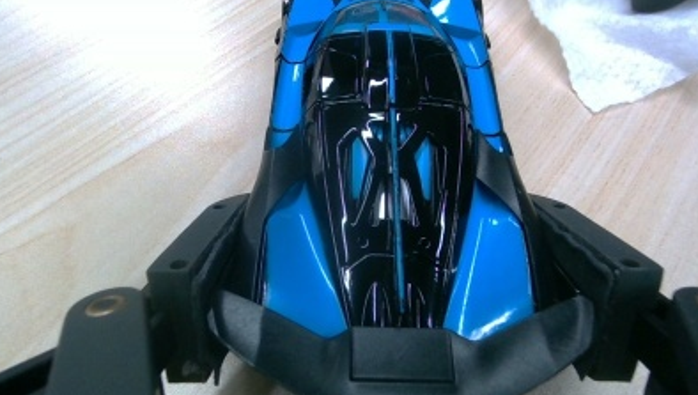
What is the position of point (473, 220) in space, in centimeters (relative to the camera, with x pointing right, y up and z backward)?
(2.7, -0.5, -8.3)

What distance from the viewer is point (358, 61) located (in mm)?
96

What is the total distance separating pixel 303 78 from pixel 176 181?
51 millimetres

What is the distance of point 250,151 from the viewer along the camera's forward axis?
4.93 inches

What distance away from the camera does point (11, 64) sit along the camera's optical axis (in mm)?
145

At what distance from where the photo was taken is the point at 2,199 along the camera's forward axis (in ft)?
0.38

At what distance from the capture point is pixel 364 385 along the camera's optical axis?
0.205 ft

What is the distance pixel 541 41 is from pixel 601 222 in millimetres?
81

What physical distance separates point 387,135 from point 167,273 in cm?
5.3

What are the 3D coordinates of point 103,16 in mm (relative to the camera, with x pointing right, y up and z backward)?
(-103, 76, -160)

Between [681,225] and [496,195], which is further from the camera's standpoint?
[681,225]

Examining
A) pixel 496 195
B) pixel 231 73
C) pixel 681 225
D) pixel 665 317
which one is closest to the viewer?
pixel 665 317

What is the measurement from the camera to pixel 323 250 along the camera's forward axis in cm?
8.0

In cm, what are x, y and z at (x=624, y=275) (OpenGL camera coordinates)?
(4.3, -1.2, -6.0)

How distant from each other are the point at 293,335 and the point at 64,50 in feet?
0.52

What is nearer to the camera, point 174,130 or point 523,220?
point 523,220

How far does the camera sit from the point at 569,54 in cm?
15.0

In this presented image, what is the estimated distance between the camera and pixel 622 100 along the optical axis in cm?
13.8

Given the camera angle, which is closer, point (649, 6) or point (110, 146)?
point (110, 146)

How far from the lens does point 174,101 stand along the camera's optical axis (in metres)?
0.14

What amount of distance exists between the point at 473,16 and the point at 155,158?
10.9 centimetres

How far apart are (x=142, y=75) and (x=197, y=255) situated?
0.358 ft

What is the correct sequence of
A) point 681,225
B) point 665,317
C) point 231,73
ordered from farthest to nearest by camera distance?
point 231,73, point 681,225, point 665,317
